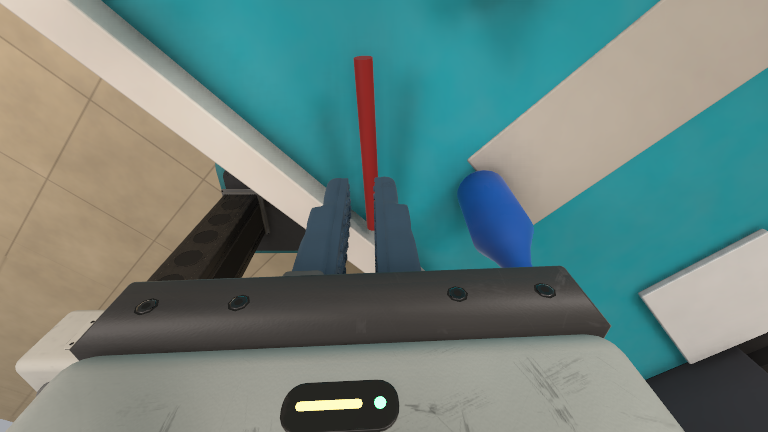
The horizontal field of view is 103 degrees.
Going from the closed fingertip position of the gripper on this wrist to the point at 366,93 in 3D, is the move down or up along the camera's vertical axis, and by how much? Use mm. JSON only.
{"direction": "up", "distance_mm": 67}

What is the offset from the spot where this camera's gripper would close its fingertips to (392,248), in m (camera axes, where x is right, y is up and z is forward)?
(0.014, -0.023, -0.057)

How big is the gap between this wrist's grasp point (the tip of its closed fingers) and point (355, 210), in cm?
13.1

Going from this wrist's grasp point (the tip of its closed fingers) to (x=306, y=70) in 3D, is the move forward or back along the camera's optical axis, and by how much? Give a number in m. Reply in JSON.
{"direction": "forward", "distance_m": 0.066}

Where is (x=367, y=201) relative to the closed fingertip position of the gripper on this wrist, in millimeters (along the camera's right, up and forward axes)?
(-2, 0, 89)

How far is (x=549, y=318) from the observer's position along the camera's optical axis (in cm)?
6.5

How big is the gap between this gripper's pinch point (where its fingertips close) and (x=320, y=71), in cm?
12.3

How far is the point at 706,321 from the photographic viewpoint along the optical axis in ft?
1.25

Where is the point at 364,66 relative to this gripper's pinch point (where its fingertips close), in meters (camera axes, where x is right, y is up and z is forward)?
(0.000, 0.080, 0.024)

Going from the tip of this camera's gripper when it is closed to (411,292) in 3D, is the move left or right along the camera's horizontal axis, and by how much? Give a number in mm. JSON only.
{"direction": "right", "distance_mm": 18}

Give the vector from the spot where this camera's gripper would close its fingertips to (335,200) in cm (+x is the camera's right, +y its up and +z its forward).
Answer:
(-1.0, -0.5, -2.6)

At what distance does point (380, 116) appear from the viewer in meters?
0.25

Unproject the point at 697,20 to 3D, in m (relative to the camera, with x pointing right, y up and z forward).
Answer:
(0.224, 0.140, 0.219)

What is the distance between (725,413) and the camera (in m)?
0.39

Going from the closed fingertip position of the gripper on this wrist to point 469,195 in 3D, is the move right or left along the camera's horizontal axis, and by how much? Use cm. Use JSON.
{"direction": "right", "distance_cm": 8.2}

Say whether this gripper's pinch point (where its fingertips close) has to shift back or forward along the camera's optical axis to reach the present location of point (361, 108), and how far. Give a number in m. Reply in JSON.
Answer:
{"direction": "forward", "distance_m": 0.041}

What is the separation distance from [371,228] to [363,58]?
13.4cm

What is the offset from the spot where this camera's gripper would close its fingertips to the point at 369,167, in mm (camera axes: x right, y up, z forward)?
(1, 25, 67)
